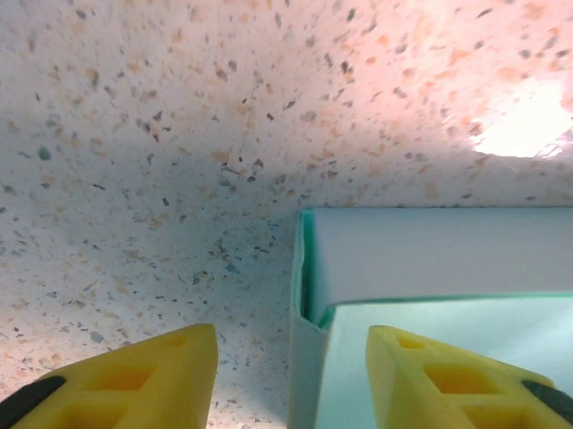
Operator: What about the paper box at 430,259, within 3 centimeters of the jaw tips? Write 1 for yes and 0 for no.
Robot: 0
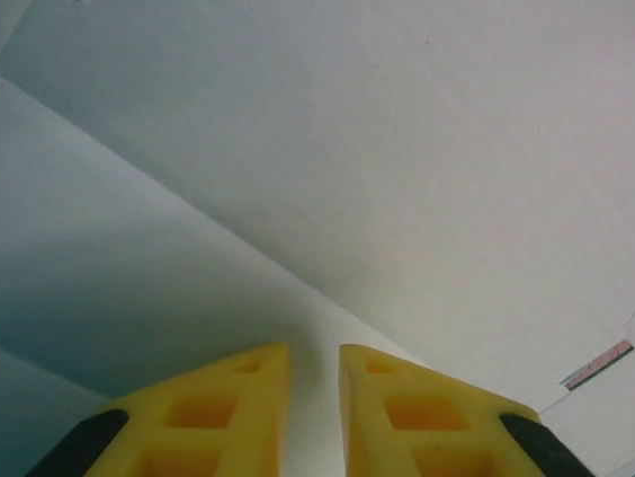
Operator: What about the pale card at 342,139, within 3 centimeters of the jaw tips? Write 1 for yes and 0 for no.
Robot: 0
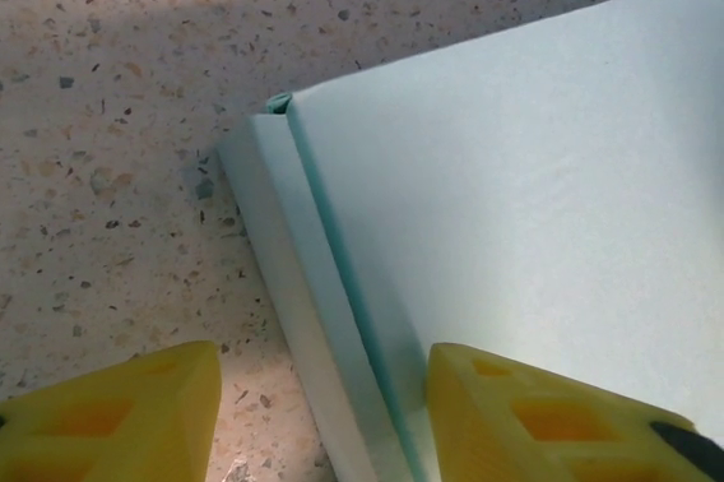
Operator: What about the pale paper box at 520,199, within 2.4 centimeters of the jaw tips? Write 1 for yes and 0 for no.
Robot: 0
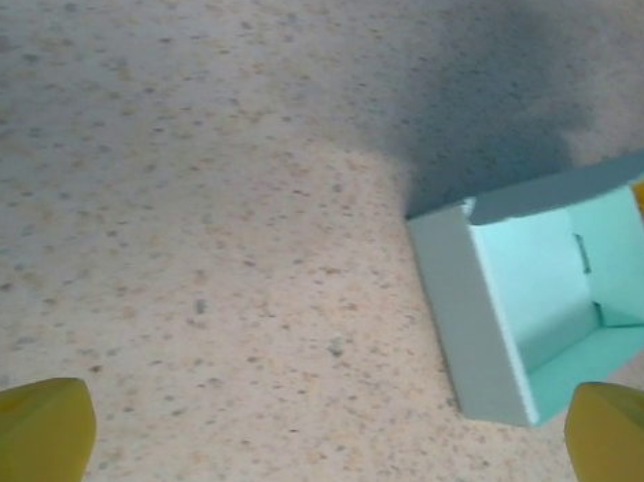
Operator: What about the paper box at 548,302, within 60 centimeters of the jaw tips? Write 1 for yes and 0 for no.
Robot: 1
